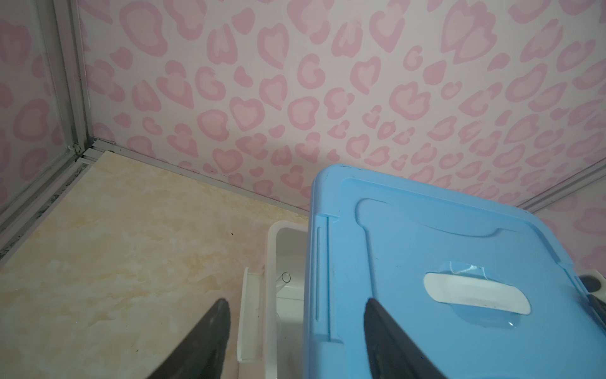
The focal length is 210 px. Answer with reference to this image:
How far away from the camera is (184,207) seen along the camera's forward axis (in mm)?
453

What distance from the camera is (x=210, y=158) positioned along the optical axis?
52.0 centimetres

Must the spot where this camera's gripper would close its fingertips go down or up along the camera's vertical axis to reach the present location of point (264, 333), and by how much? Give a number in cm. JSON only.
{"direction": "down", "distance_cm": 9.1}

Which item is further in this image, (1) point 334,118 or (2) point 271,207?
(2) point 271,207

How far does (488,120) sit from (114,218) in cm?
81.0

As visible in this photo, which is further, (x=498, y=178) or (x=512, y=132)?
(x=498, y=178)

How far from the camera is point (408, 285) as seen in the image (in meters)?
0.178

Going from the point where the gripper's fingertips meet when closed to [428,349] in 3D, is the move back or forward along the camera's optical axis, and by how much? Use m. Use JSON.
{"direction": "forward", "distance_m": 0.061}

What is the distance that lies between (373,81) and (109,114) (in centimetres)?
54.6

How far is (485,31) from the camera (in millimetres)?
378

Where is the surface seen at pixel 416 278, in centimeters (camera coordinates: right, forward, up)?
(10.6, 18.3, -7.2)

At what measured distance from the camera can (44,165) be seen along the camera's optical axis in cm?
40.3

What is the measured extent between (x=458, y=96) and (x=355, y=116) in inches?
8.74

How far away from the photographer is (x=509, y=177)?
616 millimetres

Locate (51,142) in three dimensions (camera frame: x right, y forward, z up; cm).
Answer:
(-46.4, 40.1, 8.4)

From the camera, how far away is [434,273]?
0.621 feet

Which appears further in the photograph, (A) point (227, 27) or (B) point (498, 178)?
(B) point (498, 178)

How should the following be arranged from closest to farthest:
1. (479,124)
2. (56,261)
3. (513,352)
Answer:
(513,352) < (56,261) < (479,124)

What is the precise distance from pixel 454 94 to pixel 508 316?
1.395 ft

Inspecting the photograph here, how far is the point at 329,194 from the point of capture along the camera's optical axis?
8.24 inches

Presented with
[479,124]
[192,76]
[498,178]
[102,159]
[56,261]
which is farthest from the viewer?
[498,178]

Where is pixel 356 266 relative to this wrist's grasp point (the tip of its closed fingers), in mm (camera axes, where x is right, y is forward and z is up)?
(52, 81, -9)

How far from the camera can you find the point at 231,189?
0.561 metres

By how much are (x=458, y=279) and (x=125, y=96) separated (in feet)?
1.918

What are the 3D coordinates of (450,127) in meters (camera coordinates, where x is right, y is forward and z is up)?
(0.372, 0.502, 0.138)

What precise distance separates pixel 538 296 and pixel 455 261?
8.6 centimetres

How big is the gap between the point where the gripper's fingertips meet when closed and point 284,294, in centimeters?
37.9
